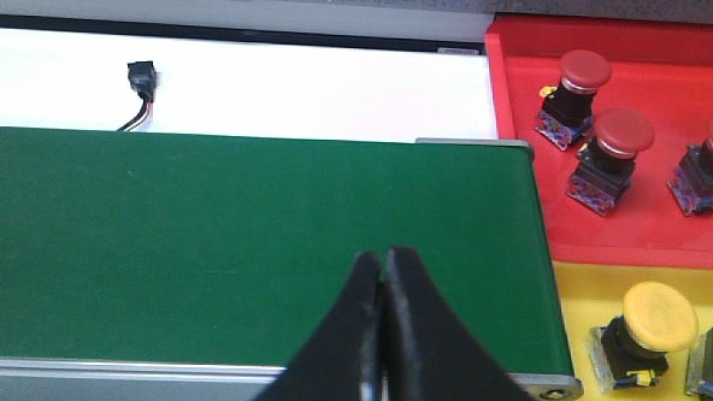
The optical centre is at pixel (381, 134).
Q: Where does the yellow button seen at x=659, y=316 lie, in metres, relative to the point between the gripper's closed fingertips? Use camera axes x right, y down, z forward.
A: (0.139, 0.061, 0.189)
